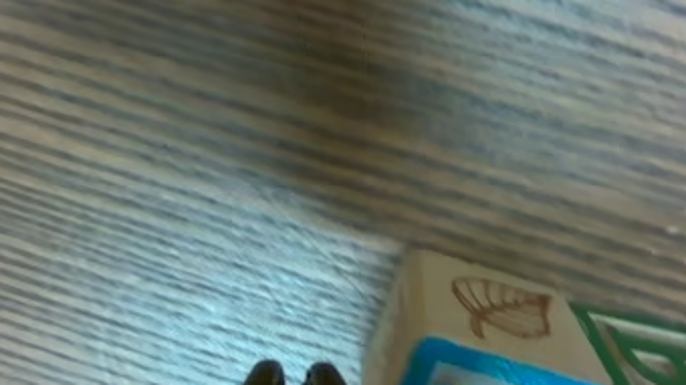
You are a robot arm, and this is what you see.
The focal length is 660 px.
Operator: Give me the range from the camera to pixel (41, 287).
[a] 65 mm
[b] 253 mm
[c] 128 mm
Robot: [c] 128 mm
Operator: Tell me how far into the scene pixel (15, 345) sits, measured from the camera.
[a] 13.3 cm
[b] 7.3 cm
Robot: [a] 13.3 cm
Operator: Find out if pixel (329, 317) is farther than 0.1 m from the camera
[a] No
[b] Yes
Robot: [b] Yes
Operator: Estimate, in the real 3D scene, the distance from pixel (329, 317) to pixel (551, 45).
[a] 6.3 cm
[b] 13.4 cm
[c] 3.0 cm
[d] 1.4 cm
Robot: [a] 6.3 cm
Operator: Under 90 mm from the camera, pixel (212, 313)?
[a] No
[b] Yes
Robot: [a] No
